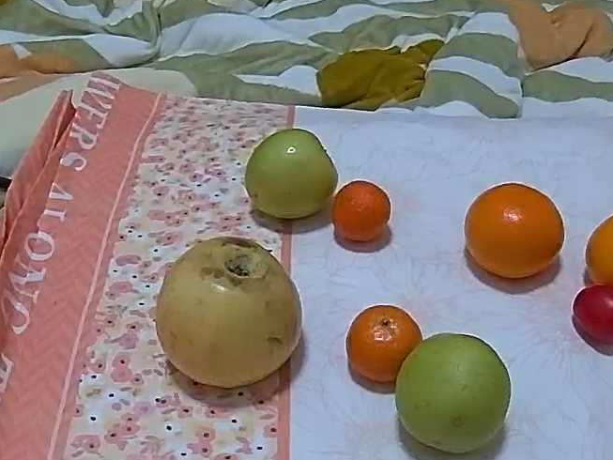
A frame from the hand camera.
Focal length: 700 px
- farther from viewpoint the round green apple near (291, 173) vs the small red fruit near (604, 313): The round green apple.
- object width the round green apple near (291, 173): 5.2 centimeters.
